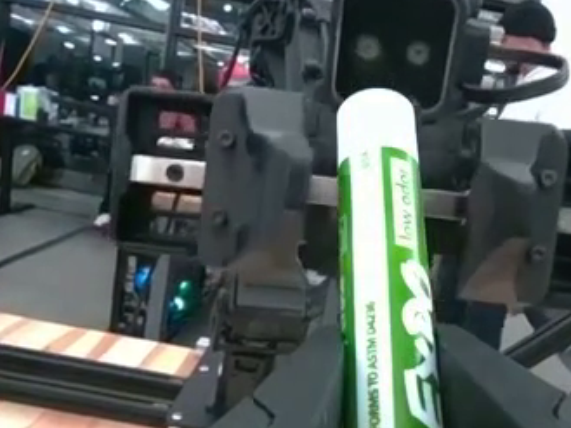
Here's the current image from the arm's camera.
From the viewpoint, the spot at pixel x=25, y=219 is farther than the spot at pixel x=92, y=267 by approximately 81 centimeters.
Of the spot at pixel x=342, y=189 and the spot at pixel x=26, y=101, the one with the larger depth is the spot at pixel x=26, y=101.
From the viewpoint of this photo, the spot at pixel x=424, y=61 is 21 centimeters away.
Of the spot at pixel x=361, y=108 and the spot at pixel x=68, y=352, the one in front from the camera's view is the spot at pixel x=361, y=108.
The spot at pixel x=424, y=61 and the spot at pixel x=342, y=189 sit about 12 centimeters from each other.
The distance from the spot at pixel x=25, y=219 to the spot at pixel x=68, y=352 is 416 centimeters.
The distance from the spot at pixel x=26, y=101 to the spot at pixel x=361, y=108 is 428 centimeters.
